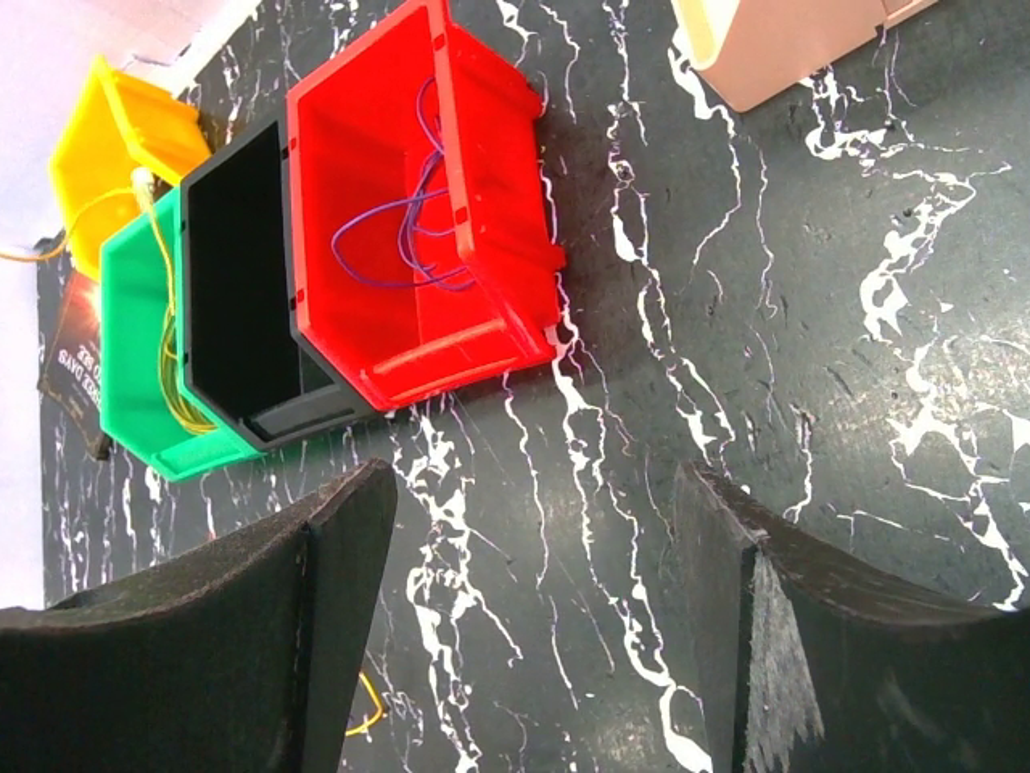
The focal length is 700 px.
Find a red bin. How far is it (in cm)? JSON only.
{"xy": [453, 92], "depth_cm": 30.9}
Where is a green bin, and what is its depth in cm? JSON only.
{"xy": [182, 454], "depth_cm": 49.0}
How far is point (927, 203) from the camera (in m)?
0.263
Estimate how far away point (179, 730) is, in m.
0.066
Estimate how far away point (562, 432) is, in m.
0.353
